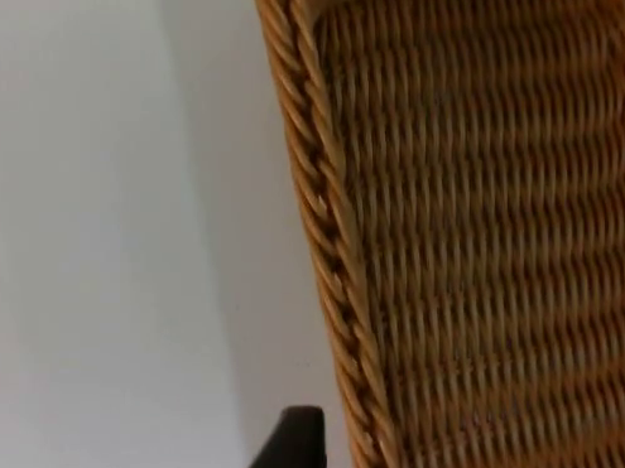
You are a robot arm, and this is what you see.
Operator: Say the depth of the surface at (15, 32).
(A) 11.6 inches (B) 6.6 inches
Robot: A
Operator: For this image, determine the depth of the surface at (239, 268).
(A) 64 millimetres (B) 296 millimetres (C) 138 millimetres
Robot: B
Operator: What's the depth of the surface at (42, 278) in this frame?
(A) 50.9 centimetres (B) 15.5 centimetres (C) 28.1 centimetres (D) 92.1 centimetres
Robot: C
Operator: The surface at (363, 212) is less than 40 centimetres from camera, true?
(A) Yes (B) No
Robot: A
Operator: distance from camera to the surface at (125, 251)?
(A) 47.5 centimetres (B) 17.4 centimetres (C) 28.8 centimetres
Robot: C
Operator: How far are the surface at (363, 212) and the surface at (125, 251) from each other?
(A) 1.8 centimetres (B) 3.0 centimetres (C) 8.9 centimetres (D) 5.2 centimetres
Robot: C
